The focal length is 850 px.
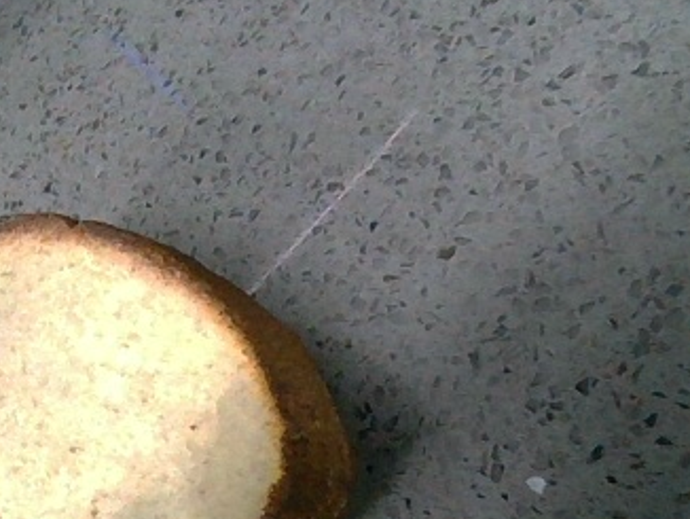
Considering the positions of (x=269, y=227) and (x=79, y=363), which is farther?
(x=269, y=227)

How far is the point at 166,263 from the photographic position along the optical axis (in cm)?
12.5

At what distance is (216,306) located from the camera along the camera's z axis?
11.7cm

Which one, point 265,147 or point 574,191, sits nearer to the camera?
point 574,191

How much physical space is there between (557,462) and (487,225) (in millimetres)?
43

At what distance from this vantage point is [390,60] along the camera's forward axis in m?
0.169

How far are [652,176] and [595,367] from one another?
0.106 ft

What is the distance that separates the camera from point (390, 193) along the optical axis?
0.159 meters

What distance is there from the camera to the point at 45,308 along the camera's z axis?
0.138m

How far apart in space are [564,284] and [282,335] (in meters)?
0.049

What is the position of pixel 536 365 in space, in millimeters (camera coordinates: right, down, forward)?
(31, 17, 137)

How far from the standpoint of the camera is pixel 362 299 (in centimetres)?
15.4

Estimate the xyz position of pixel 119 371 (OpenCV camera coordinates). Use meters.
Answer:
(-0.034, 0.017, 0.126)

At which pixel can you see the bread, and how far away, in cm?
(64, 477), 12.7 cm

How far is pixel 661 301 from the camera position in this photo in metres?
0.132

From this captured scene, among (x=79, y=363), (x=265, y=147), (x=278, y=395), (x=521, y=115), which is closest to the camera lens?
(x=278, y=395)

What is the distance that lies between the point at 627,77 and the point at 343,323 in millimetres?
64

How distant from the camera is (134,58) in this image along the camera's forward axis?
7.84 inches
